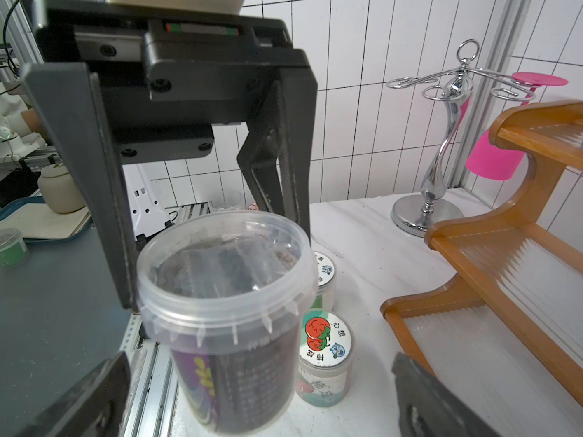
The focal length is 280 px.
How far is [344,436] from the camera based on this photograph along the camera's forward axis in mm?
354

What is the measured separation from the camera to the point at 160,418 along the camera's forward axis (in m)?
0.36

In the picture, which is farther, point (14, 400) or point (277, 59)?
point (14, 400)

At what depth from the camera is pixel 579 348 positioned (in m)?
0.29

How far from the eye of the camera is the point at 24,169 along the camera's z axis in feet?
3.65

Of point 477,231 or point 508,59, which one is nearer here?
point 477,231

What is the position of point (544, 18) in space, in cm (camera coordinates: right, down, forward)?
(50.2, -37.6, 61.8)

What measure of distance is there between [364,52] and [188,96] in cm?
66.2

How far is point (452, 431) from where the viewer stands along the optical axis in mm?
73

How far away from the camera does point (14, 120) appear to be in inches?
41.91

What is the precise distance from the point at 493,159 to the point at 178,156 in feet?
2.06

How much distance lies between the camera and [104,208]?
83mm

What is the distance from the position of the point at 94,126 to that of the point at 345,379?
375 millimetres

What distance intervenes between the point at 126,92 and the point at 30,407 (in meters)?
0.51

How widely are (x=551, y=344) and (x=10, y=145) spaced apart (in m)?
1.66

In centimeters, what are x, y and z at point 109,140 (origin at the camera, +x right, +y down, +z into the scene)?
(-6.0, -2.4, 8.4)

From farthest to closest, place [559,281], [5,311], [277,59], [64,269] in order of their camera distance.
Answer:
[64,269] → [5,311] → [559,281] → [277,59]

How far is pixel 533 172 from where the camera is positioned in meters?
0.37

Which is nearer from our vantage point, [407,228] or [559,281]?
[559,281]

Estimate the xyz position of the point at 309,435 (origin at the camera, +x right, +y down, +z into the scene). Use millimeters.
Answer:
(20, 252, 352)

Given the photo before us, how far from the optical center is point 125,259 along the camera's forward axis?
87 mm

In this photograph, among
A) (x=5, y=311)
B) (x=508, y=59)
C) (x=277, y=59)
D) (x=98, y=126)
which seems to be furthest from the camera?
(x=508, y=59)

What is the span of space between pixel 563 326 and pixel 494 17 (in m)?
0.66
